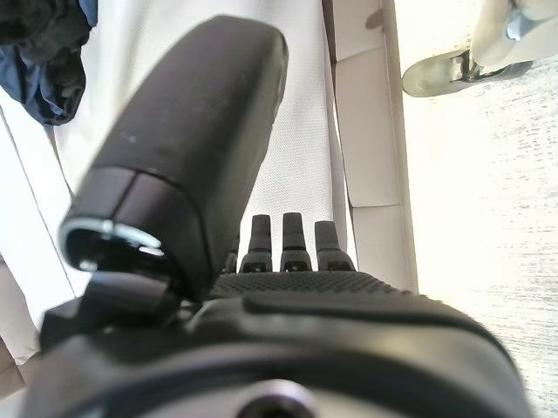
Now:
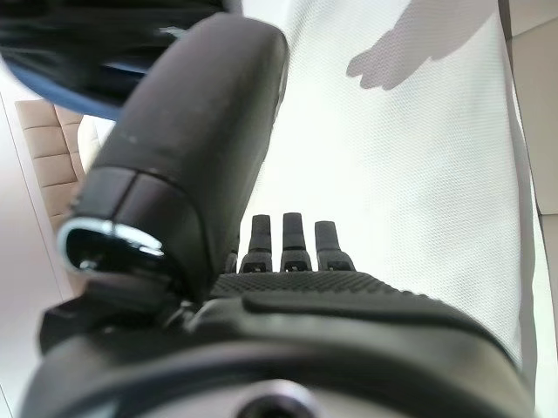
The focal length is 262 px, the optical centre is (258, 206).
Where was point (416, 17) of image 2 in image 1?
hidden
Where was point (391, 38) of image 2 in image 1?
hidden
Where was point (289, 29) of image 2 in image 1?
[153, 29]
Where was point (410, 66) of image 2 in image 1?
hidden
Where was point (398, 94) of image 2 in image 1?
hidden
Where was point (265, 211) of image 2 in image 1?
hidden
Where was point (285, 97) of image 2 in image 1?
hidden
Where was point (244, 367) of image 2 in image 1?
on the gripper
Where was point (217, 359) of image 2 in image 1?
on the gripper
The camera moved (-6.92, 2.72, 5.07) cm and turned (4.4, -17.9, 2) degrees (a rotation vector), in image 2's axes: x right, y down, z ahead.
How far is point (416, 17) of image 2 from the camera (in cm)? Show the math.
In image 1: hidden, so can't triangulate
Estimated depth ~ 31.0 cm
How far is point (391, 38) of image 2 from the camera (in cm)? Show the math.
In image 1: hidden, so can't triangulate
Estimated depth ~ 32.0 cm
